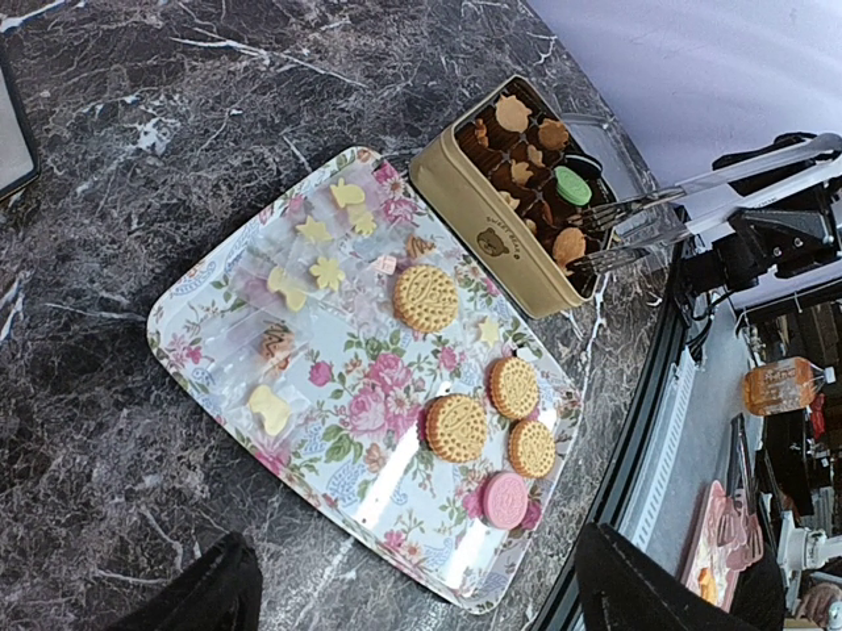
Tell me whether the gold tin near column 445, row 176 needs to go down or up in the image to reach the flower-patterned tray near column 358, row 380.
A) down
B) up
A) down

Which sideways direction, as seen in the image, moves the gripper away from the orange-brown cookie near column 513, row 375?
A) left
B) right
A) left

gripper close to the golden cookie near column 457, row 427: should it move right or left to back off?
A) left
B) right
A) left

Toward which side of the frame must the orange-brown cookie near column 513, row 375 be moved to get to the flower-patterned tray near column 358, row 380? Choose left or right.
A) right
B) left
B) left

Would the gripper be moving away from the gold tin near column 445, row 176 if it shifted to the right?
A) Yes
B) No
B) No

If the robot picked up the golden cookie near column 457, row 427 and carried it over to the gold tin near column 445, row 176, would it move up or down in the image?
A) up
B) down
A) up

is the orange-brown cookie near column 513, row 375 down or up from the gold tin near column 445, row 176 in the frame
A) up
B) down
B) down

